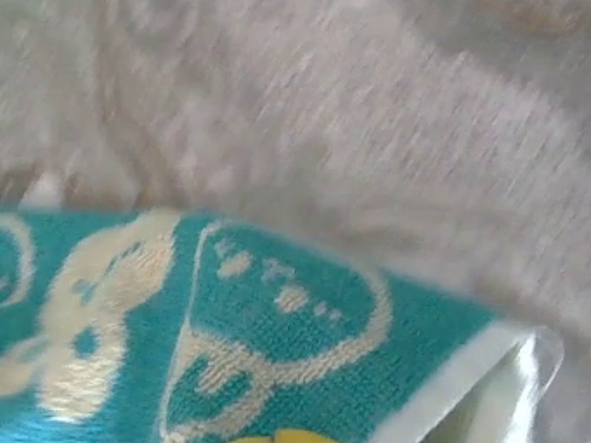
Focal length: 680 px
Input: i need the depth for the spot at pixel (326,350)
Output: 12.1 cm.
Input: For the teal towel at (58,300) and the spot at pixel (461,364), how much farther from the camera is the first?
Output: 5.8 cm.
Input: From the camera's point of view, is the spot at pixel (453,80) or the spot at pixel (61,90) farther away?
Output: The spot at pixel (61,90).
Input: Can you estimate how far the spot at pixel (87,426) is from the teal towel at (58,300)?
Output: 4.5 cm.
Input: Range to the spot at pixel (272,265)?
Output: 13.8 cm.
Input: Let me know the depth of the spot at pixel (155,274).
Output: 16.0 cm.
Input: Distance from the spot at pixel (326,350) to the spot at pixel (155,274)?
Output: 5.6 cm.
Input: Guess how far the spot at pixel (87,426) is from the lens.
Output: 14.0 cm.
